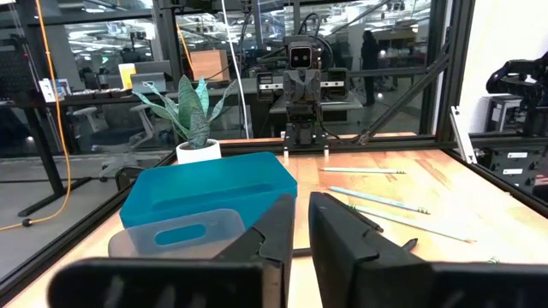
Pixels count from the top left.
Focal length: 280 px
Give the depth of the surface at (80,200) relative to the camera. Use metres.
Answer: 2.41 m
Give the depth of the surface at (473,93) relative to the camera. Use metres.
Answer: 2.58 m
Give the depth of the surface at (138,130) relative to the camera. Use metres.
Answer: 3.17 m
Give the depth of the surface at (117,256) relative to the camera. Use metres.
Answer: 0.29 m
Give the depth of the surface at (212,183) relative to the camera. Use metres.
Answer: 0.56 m
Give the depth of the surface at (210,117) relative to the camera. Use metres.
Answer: 0.61 m
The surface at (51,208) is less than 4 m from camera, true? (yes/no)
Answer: Yes
